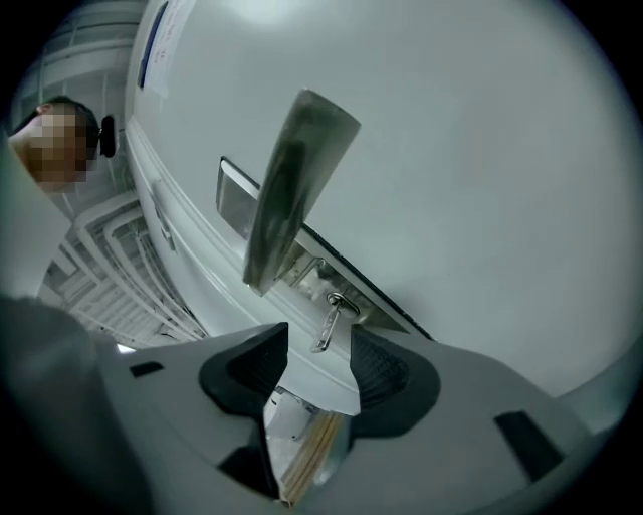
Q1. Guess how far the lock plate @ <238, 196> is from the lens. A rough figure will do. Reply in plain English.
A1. The lock plate @ <238, 196> lies at roughly 138 mm from the camera.

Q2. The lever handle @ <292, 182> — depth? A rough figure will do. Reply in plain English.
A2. The lever handle @ <292, 182> appears at a camera distance of 51 mm.

